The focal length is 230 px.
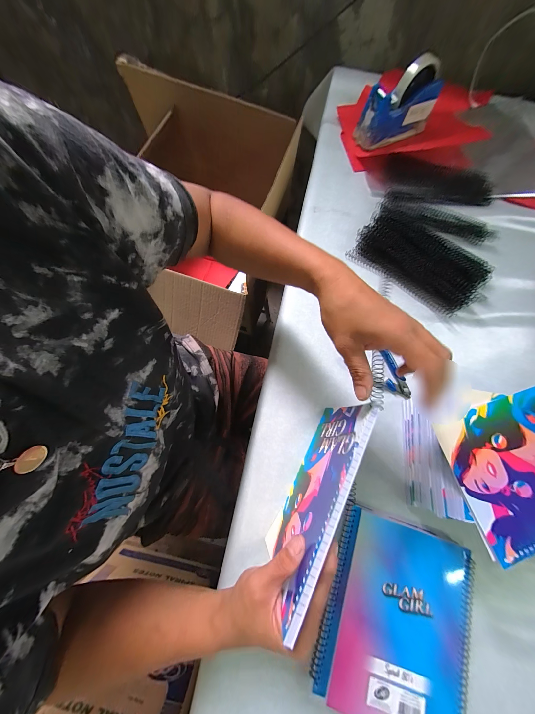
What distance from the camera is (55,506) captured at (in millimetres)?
173

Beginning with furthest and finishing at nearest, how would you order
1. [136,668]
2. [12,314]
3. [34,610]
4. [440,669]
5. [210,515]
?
[210,515] > [440,669] > [136,668] > [34,610] > [12,314]

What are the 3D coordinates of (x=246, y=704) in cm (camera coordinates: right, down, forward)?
(-2.4, 40.1, 26.3)

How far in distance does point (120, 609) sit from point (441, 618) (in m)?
0.370

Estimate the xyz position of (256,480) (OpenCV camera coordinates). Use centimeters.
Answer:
(-1.5, 17.6, 32.4)

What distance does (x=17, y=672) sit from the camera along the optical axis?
0.181 m

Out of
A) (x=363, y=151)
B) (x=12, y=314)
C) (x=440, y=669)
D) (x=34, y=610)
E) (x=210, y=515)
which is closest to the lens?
(x=12, y=314)

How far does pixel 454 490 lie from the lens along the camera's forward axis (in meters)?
0.259

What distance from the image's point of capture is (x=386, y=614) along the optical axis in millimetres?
275

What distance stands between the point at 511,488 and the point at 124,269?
45.0 cm

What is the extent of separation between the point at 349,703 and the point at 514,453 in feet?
1.091

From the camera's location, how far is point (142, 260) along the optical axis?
219 millimetres

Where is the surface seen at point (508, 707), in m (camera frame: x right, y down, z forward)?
(0.283, 0.411, 0.268)

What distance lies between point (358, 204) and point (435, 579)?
612 mm

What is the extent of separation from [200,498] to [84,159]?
447 mm

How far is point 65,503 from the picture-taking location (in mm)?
178

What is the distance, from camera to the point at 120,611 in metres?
0.242

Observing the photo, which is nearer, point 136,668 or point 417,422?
point 136,668

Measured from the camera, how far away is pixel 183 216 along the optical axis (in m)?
0.228

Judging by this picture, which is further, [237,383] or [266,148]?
[266,148]

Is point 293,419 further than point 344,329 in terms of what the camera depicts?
Yes

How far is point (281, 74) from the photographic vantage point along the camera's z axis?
0.655 metres

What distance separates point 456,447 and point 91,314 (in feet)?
1.271
